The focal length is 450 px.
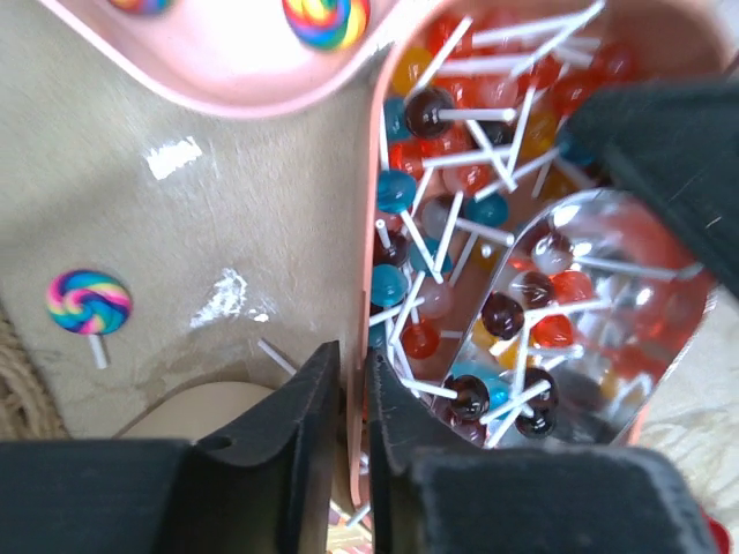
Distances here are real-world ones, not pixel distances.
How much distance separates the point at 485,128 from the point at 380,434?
0.110 metres

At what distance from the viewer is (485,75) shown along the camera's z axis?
14.5cm

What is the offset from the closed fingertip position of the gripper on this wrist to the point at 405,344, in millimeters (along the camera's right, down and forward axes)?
(19, -1, 20)

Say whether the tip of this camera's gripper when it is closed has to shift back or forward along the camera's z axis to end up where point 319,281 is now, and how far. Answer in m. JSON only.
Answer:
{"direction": "forward", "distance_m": 0.020}

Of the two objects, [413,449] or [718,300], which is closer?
[413,449]

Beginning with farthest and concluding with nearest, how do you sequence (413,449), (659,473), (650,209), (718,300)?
1. (718,300)
2. (650,209)
3. (413,449)
4. (659,473)

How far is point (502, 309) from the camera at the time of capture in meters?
0.144

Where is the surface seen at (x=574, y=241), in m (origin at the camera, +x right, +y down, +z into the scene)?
(0.059, -0.012, 0.134)

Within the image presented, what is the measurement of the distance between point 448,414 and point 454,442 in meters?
0.084

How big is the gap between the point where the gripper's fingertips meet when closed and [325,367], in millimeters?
31

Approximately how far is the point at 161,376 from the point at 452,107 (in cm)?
14.6

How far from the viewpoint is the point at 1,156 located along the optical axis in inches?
5.54

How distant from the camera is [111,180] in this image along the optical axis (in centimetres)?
14.7

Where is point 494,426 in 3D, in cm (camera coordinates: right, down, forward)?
(4.1, 5.1, 15.7)

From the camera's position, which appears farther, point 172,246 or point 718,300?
point 718,300

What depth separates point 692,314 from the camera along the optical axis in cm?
12.9

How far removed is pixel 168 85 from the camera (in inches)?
4.25

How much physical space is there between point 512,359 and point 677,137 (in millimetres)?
83

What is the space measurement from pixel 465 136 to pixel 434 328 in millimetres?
69

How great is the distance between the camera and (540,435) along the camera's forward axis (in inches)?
6.24

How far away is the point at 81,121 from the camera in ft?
0.459

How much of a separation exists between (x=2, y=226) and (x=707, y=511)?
351mm

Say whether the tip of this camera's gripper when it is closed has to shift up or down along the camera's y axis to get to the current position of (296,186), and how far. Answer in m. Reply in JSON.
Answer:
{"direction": "up", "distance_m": 0.057}

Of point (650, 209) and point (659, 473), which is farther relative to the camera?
point (650, 209)

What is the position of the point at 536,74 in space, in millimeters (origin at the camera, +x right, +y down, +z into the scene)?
(52, -68, 146)

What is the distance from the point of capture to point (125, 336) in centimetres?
16.7

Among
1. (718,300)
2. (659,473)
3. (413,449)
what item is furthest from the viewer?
(718,300)
